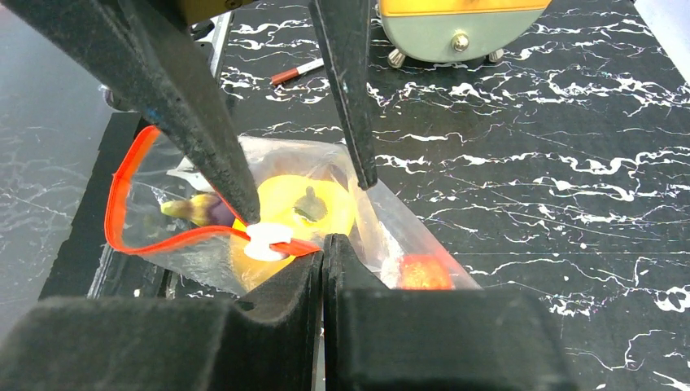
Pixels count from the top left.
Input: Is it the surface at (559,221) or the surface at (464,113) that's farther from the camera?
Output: the surface at (464,113)
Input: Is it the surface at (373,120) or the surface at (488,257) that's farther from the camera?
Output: the surface at (373,120)
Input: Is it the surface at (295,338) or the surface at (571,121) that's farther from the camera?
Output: the surface at (571,121)
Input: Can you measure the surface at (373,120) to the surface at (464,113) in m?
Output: approximately 0.127 metres
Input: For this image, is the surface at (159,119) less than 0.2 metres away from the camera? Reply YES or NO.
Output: YES
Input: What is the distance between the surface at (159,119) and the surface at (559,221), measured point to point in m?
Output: approximately 0.438 metres
